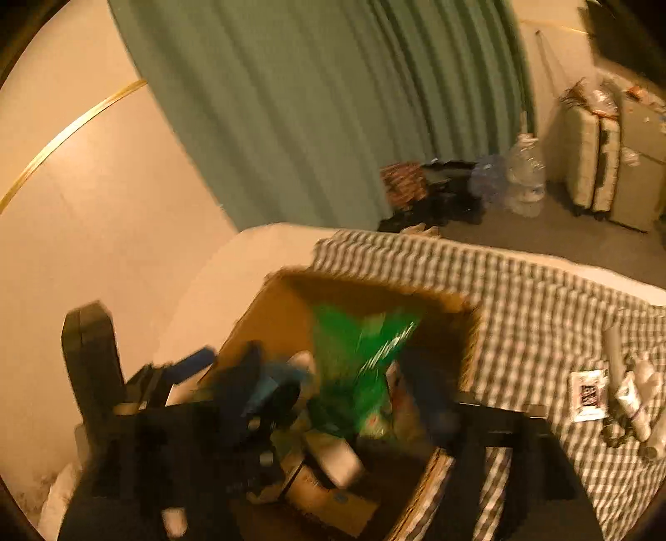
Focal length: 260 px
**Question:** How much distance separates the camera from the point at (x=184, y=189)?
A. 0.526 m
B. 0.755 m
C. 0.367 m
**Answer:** A

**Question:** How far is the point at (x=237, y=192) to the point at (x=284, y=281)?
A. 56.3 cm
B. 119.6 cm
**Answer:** A

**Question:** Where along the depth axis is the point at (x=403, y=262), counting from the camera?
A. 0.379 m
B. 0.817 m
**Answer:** A

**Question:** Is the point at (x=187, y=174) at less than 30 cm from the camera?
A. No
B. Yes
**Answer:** A

